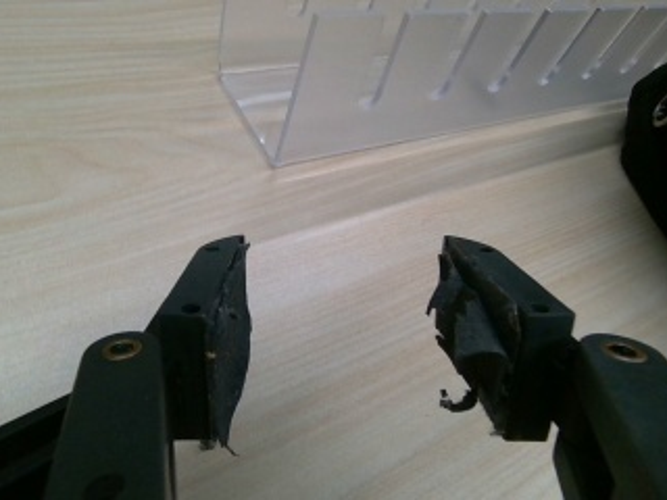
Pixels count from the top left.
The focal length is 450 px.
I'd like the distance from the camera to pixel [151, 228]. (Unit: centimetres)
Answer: roughly 16 centimetres
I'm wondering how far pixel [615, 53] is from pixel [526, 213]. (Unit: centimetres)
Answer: roughly 11 centimetres
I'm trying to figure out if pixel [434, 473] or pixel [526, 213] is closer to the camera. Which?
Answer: pixel [434, 473]
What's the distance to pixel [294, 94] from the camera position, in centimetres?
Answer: roughly 17 centimetres
